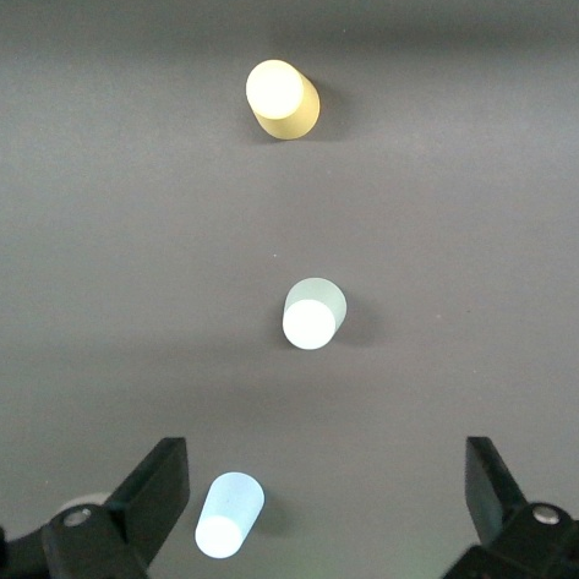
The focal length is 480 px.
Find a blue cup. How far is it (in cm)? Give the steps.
Position in the image: (230, 515)
Opposite edges: (203, 503), (251, 527)
Size in pixels = sqrt((251 - 203)^2 + (527 - 503)^2) = 54 px
Real size ≈ 6.8 cm
Depth = focal length * real size / size in pixels = 480 * 6.8 / 54 = 60.4 cm
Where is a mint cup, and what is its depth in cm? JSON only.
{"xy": [313, 315], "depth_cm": 50.5}
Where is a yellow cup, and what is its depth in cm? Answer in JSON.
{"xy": [280, 99], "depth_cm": 46.7}
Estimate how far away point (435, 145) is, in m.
0.555
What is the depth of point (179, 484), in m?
0.147
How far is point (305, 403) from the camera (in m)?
0.621
